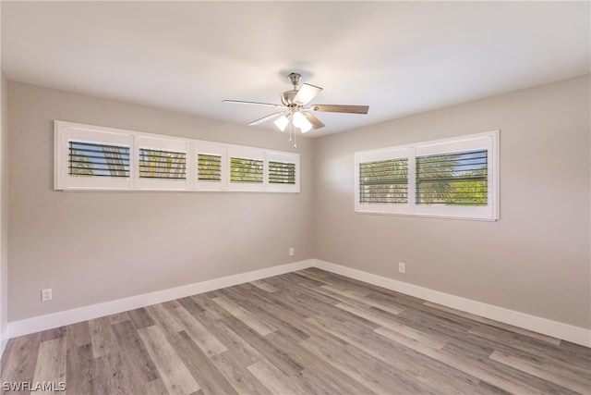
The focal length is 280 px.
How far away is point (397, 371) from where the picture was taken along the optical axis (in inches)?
85.4

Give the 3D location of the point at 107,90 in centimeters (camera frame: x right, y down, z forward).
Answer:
(-196, -112, 287)

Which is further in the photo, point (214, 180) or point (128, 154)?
point (214, 180)

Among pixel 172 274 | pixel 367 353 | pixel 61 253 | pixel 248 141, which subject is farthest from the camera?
pixel 248 141

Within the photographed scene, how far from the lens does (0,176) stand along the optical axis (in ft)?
7.86

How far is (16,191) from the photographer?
2.67 metres

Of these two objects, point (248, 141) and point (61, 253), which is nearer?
point (61, 253)

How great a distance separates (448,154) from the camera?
135 inches

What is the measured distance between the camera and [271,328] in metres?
2.85

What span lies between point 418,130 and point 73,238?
432 cm

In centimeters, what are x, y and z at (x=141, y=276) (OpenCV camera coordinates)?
(-189, 96, 338)

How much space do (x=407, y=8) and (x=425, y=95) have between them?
1567 mm

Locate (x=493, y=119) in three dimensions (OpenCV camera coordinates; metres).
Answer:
(2.19, -0.86, 3.05)

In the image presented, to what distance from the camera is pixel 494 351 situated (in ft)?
7.96

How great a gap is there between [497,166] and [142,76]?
3739mm

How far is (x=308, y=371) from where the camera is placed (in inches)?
85.4

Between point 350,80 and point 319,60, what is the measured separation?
511mm

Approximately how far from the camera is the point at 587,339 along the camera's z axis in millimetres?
2504

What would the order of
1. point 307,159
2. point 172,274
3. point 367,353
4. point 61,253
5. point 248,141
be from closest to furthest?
point 367,353
point 61,253
point 172,274
point 248,141
point 307,159

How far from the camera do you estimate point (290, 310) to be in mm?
3299

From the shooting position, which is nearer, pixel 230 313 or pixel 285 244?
pixel 230 313

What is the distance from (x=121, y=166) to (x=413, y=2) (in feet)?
10.7

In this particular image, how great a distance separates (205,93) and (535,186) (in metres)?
3.55
